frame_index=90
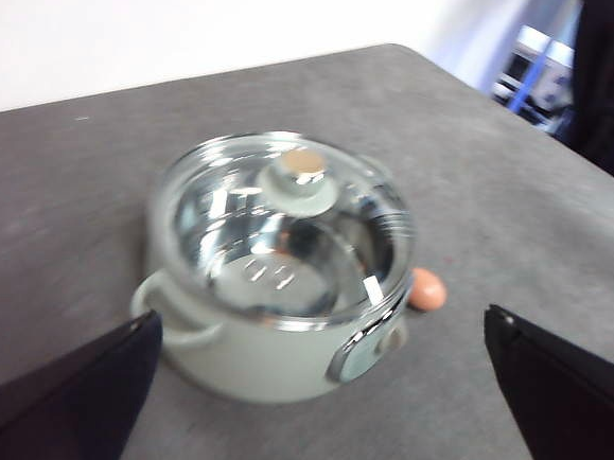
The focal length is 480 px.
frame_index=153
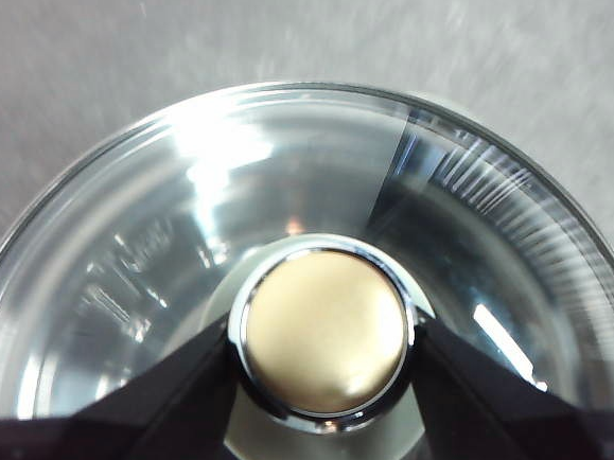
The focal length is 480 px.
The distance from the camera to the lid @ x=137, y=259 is 20.6 cm.
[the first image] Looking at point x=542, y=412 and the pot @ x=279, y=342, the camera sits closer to point x=542, y=412.
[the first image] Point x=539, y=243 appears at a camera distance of 68.3 cm.
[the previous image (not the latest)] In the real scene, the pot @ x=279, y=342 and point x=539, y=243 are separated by 48.5 cm, point to point.
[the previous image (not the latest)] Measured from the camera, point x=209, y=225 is 47.2 cm away.
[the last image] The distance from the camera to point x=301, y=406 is 9.6 cm.
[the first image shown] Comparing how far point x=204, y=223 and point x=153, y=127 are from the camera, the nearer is point x=204, y=223.
